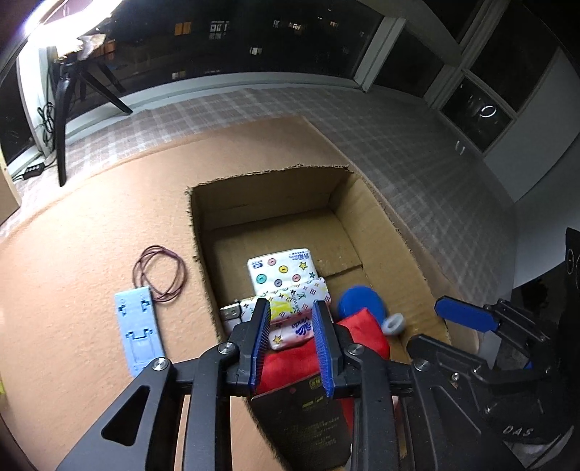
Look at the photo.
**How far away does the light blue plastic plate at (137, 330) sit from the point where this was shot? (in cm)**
14.2 cm

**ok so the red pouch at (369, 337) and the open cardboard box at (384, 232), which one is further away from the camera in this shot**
the open cardboard box

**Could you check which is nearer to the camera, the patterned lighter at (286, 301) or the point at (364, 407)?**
the point at (364, 407)

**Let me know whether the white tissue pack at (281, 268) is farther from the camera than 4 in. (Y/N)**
Y

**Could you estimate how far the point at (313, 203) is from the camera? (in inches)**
9.5 in

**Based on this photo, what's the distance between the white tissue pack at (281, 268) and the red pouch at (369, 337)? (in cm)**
8.2 cm

